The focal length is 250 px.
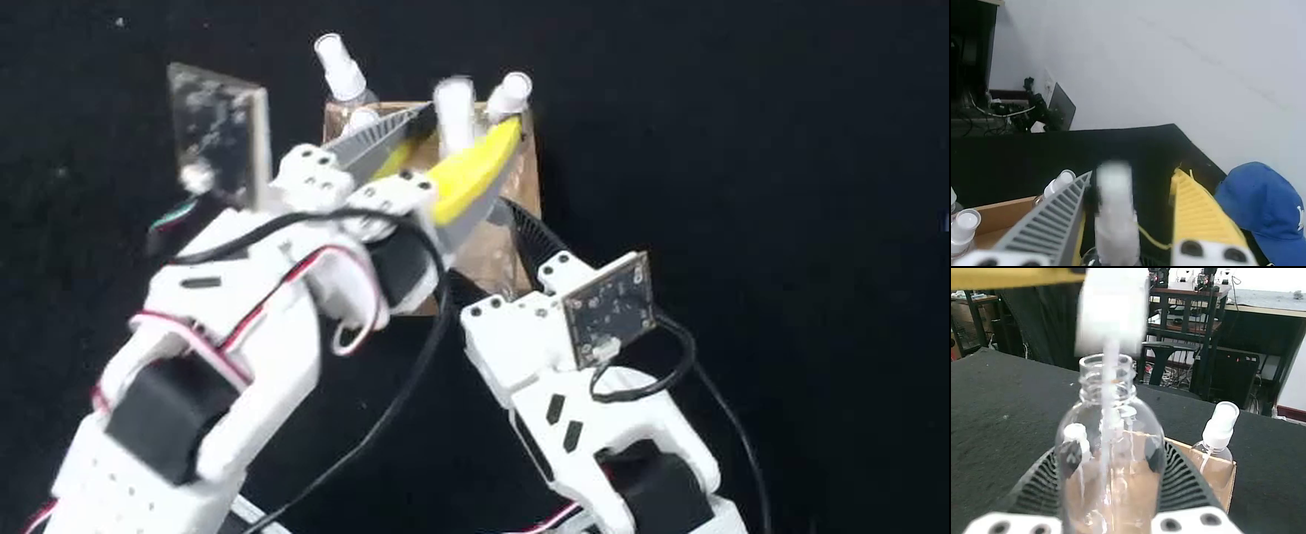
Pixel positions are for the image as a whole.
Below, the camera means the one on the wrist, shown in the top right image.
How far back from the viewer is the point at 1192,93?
859 mm

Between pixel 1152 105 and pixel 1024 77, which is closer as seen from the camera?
pixel 1152 105

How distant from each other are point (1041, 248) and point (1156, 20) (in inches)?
39.30

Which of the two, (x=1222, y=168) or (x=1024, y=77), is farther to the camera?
(x=1024, y=77)

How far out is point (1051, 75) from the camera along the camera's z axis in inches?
65.27

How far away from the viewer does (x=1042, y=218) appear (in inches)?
3.56

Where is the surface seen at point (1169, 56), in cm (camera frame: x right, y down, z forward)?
(15.5, -28.0, 91.9)

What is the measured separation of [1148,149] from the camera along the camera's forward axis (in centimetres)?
72.2

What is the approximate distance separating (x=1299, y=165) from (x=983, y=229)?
709 mm

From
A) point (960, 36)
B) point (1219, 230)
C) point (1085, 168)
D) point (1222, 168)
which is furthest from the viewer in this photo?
point (960, 36)

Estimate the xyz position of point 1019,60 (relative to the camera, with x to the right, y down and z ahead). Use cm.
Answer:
(-76.5, -51.2, 177.4)

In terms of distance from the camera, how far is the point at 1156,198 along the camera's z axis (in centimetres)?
55.8

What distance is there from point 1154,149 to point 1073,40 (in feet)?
3.145

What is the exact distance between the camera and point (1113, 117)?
1198mm

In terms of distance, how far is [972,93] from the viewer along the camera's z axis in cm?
172.0

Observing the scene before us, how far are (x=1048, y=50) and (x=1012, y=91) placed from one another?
1.397ft

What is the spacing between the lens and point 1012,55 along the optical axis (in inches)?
68.99
